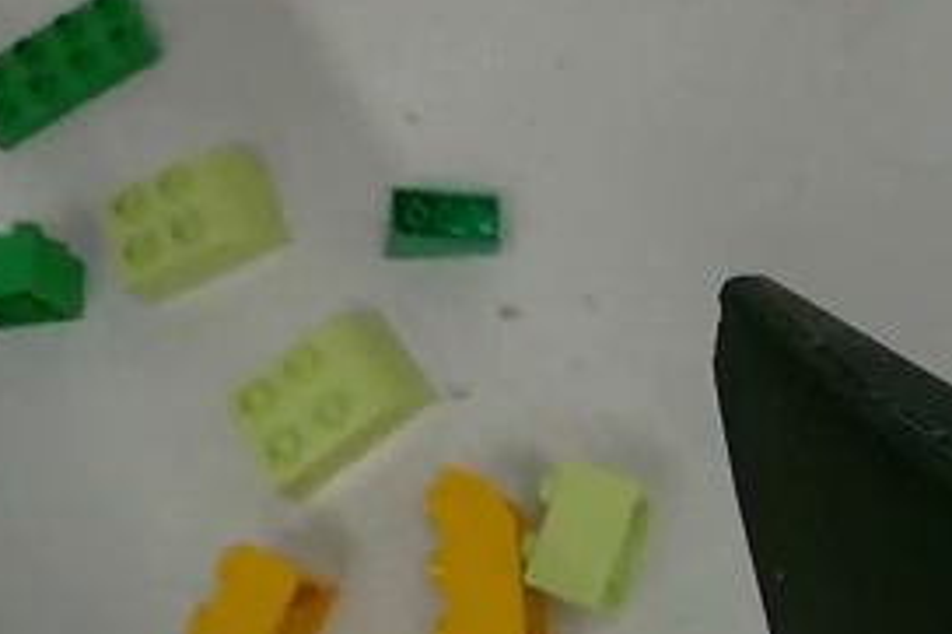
Roughly how long would you say the small pale yellow-green brick at pixel (x=201, y=215) is? Answer: 0.051 meters
Looking at the small pale yellow-green brick at pixel (x=201, y=215), how wide is it? Answer: 0.036 meters
Report the depth value at the small pale yellow-green brick at pixel (x=201, y=215). Answer: 0.411 meters
